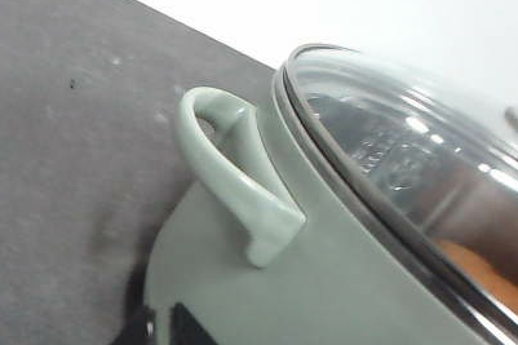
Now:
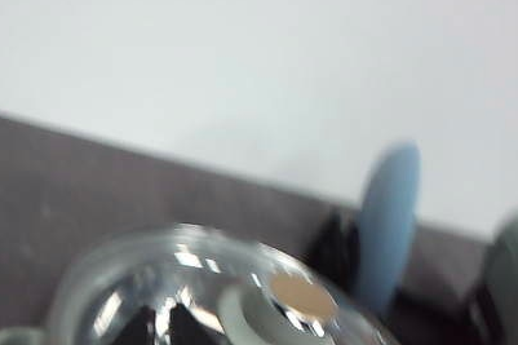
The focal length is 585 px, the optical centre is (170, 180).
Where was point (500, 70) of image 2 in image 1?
out of view
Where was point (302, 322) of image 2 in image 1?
out of view
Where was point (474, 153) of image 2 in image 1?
out of view
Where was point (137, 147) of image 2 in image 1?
[267, 62]
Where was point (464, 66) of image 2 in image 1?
out of view
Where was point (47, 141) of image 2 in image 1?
[176, 31]
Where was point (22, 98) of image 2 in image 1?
out of view
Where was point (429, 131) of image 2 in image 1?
out of view
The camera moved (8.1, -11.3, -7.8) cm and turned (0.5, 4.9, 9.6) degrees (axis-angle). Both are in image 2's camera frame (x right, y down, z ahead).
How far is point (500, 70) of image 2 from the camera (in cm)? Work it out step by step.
Same point in image 1: out of view, so can't triangulate
Depth by eye ≈ 86.9 cm
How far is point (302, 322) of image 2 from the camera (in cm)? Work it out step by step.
Same point in image 1: out of view, so can't triangulate
Depth by eye ≈ 29.6 cm
